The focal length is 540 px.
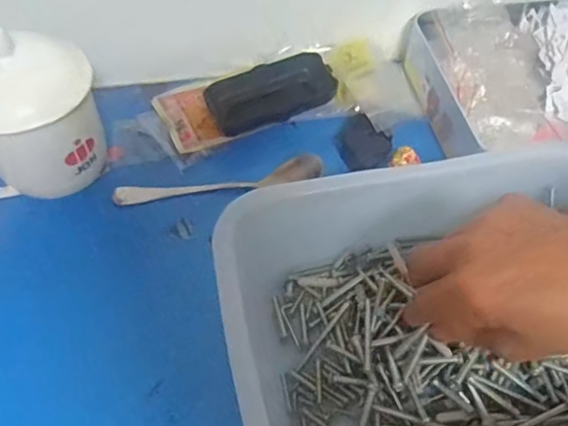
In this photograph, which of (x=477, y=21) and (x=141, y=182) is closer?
(x=141, y=182)

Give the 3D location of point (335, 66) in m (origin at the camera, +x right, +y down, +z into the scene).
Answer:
(0.048, -0.129, 0.485)

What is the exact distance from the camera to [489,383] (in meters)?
0.339

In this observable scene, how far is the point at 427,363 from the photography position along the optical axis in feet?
1.140

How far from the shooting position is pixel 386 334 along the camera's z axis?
0.357 meters

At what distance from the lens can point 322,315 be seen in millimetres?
368

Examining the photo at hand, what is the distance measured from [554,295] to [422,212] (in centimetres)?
16.1

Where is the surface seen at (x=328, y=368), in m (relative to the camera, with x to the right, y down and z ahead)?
(0.031, 0.104, 0.350)

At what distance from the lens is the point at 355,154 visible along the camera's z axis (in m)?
0.460

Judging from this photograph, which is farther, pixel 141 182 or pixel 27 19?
pixel 27 19

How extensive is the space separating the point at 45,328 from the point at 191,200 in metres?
0.141

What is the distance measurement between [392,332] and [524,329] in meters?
0.115

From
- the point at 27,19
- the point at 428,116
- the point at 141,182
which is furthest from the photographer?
the point at 27,19

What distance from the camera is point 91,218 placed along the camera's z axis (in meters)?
0.427

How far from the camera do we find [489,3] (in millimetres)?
506

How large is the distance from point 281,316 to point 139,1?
1.846ft

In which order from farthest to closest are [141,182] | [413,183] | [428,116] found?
[428,116]
[141,182]
[413,183]

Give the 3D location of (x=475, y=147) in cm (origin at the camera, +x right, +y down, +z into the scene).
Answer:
(15.2, -5.0, 41.7)

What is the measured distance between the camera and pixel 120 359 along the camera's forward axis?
1.175 feet

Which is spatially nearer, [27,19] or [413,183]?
[413,183]

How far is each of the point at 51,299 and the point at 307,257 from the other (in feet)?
0.596

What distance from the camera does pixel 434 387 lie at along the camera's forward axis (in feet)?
1.120

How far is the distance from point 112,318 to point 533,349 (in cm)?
27.0
